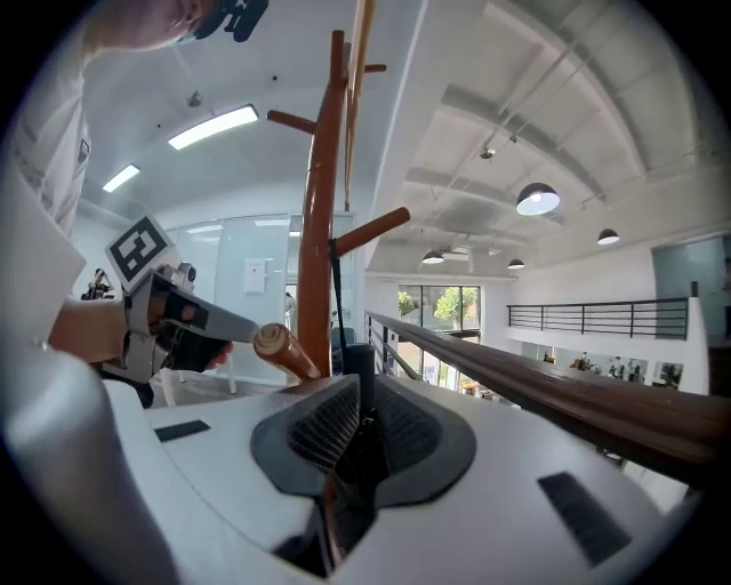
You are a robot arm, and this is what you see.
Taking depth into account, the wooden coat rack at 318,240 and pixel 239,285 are 2.6 m apart.
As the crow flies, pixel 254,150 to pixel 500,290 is 7.7 m.
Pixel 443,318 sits 5.7 m from the camera.
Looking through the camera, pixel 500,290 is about 5.3 m away.
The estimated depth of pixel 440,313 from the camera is 5.7 m.
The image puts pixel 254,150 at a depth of 1.9 m.
